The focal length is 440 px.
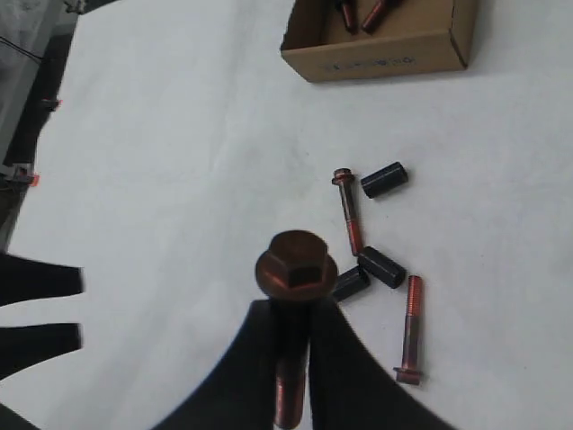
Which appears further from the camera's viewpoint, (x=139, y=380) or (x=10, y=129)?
(x=10, y=129)

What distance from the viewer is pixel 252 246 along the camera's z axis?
0.424m

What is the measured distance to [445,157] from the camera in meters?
0.340

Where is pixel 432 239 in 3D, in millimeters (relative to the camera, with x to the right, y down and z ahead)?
(109, 18, 331)

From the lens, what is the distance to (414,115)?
0.363 metres

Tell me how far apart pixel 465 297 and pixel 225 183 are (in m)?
0.260

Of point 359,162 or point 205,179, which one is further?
point 205,179

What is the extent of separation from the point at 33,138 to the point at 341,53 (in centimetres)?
245.9

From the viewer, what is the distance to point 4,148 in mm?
2178

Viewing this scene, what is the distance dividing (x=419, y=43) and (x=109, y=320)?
428 millimetres

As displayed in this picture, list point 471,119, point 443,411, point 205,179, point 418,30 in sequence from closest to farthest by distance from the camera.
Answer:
point 443,411 → point 471,119 → point 418,30 → point 205,179

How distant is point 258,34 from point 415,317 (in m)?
0.348

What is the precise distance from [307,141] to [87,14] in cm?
54.6

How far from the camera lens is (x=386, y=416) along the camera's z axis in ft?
0.228

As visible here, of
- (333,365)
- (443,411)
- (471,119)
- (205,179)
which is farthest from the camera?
(205,179)

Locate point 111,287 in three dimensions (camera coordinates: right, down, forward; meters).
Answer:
(-0.203, 0.083, 0.523)

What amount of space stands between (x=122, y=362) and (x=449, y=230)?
14.18 inches

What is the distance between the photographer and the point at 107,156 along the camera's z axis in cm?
59.7

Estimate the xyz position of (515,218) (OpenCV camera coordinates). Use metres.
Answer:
(0.156, 0.002, 0.303)

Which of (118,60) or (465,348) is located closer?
(465,348)

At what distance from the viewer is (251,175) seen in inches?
17.60

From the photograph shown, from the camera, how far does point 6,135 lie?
2179 millimetres

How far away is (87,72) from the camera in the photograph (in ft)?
2.251
